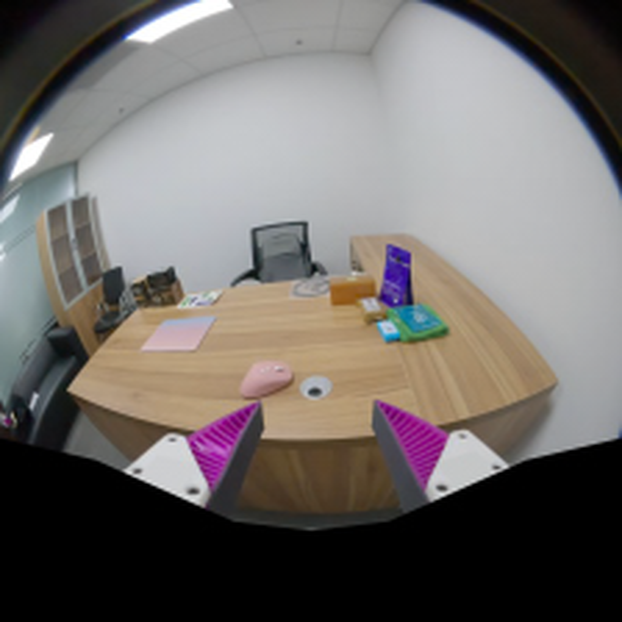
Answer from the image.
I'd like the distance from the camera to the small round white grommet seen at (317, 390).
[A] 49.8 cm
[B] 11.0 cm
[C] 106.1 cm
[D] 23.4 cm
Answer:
[A]
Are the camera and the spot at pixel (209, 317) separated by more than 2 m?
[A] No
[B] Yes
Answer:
[A]
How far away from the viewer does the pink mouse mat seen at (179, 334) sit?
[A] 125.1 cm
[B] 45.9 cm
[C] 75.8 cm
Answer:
[C]
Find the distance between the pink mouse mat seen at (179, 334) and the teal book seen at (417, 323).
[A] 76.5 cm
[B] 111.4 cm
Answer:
[A]
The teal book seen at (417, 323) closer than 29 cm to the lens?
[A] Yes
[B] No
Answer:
[B]
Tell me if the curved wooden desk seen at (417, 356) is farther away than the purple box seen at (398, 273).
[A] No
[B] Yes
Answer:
[A]
